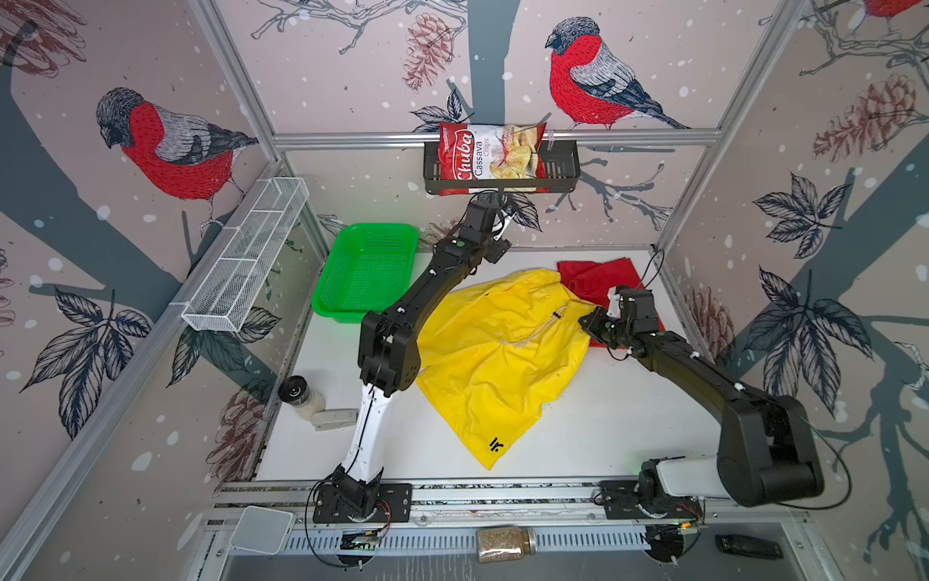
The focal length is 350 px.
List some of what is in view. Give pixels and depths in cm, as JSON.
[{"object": "black-capped white bottle", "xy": [294, 389], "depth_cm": 79.2}, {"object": "white wire mesh basket", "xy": [278, 201], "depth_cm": 92.9}, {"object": "red Chuba chips bag", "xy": [474, 159], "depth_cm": 89.2}]
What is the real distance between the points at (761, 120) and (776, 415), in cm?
79.9
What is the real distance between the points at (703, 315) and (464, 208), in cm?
80.0
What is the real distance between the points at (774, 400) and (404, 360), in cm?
51.1
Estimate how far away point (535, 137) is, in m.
0.88
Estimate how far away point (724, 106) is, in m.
0.90
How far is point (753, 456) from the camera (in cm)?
42.9
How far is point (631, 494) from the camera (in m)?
0.75
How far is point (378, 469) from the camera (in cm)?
65.7
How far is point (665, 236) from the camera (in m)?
1.21
